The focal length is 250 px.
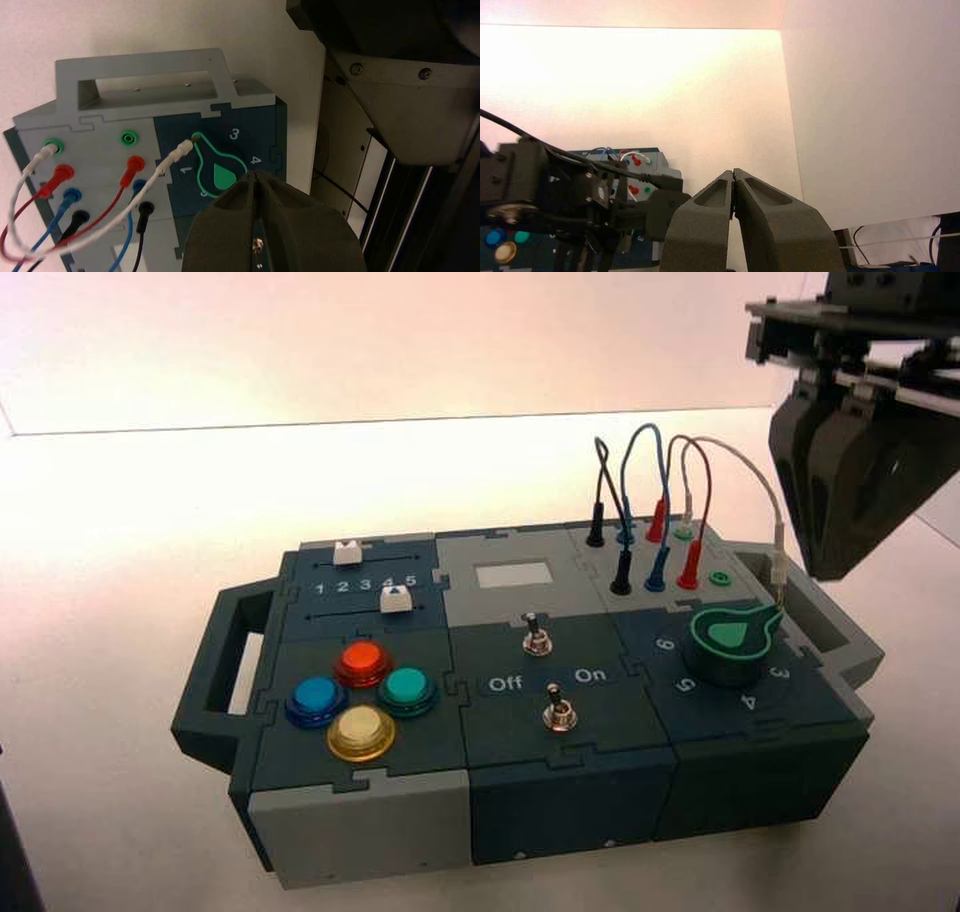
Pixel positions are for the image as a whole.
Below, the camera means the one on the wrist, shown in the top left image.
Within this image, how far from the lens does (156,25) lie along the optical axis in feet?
0.802

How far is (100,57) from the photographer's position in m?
0.175

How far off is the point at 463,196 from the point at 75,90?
0.382 m

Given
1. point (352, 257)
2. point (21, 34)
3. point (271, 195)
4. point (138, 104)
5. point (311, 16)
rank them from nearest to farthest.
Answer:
1. point (352, 257)
2. point (271, 195)
3. point (311, 16)
4. point (138, 104)
5. point (21, 34)

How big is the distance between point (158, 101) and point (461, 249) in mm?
369

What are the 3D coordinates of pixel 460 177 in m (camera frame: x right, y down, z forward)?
(0.228, 0.042, 0.251)

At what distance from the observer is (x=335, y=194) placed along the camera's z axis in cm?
50.3

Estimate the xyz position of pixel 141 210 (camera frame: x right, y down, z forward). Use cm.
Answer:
(-8.8, 6.6, 22.0)

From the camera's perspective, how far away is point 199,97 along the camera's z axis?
203 mm

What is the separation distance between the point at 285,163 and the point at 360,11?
13.5cm

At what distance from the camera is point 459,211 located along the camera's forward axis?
269 mm

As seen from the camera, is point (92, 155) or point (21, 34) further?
point (21, 34)

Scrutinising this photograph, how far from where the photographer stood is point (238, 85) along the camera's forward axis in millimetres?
240

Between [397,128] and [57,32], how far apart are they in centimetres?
32.8

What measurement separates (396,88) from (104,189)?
258mm

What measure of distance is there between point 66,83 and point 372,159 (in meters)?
0.462

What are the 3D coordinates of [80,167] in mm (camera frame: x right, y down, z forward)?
(-131, 25, 200)

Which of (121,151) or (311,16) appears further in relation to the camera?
(121,151)

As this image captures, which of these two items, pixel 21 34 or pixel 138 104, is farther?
pixel 21 34

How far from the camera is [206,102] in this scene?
0.196 meters

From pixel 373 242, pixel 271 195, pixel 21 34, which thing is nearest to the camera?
pixel 271 195

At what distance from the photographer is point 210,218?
3.20 inches

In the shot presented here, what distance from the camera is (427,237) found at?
0.288 meters
